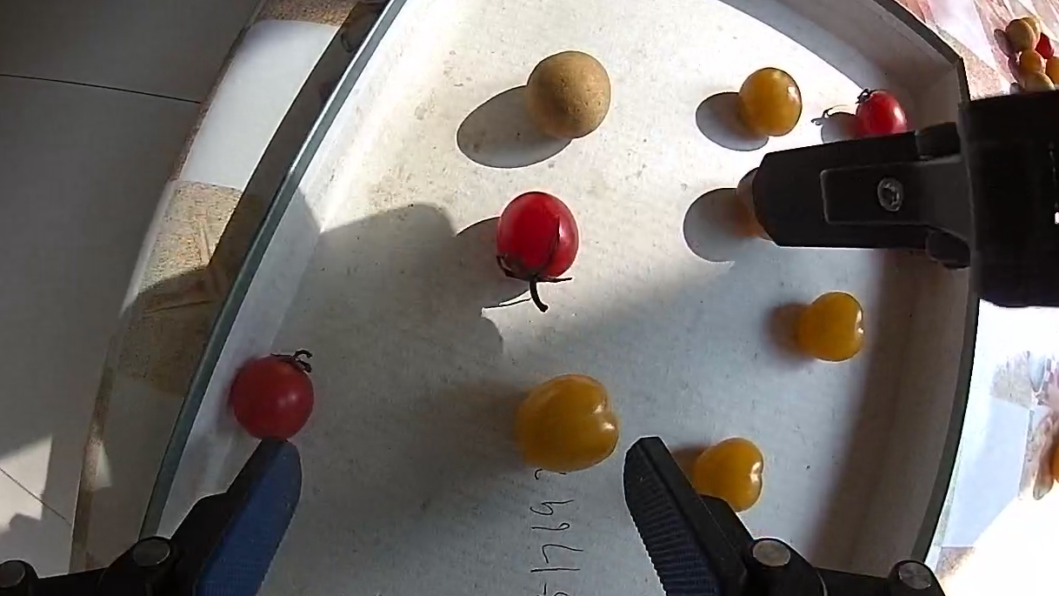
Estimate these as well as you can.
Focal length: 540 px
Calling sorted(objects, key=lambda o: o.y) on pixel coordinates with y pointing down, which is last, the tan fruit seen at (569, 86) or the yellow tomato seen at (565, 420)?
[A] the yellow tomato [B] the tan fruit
A
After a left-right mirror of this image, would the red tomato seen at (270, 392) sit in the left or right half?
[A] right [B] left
A
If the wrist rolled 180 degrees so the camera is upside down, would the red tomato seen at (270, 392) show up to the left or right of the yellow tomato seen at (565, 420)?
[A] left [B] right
B
